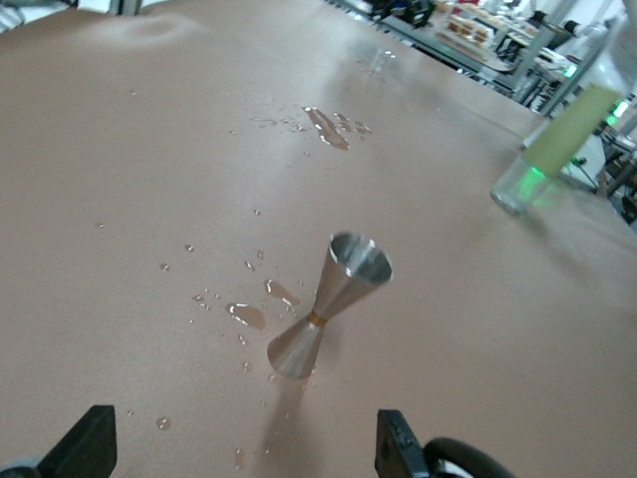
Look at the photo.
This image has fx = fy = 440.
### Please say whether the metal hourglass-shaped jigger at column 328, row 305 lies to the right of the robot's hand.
Yes

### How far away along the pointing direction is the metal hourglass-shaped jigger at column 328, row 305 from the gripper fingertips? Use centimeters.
15.5 centimeters

